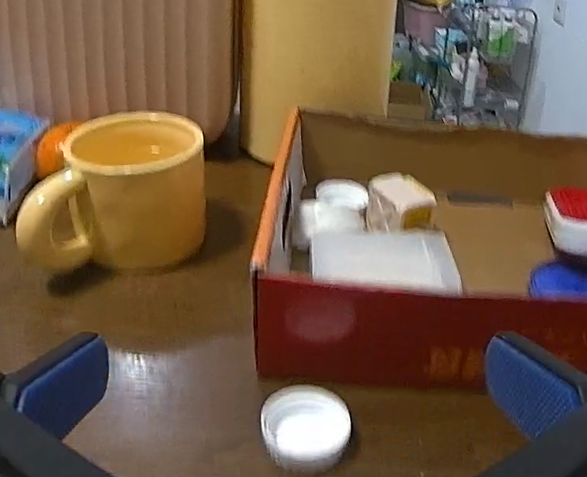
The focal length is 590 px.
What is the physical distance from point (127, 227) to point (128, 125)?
0.092 m

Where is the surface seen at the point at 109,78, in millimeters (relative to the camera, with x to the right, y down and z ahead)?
(-157, -134, 476)

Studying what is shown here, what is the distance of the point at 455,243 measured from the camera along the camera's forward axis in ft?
1.407

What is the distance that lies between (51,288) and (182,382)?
122 millimetres

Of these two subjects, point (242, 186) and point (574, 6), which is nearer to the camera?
point (242, 186)

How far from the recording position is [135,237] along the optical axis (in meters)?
0.366

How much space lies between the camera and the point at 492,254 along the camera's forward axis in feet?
1.371

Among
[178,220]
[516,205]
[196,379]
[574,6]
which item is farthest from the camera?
[574,6]

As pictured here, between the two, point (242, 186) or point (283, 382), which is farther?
point (242, 186)

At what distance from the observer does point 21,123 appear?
1.441 feet

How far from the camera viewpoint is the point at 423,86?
2307mm

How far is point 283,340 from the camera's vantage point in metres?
0.289

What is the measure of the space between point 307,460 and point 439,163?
0.292m

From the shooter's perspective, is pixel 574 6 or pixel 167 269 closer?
pixel 167 269

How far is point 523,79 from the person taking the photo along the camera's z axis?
1977 mm

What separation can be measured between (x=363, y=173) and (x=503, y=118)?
179.7cm

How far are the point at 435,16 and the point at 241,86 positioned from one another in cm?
213.5

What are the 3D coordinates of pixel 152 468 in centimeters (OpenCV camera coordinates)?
(-6.5, 10.7, 25.5)

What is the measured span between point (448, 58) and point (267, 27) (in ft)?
6.266

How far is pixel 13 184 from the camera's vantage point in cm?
41.3

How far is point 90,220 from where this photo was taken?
0.362 m

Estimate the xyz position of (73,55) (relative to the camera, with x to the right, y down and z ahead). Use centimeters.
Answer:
(-18.7, -15.3, 46.3)

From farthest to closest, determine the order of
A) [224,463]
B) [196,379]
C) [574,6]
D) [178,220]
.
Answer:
1. [574,6]
2. [178,220]
3. [196,379]
4. [224,463]
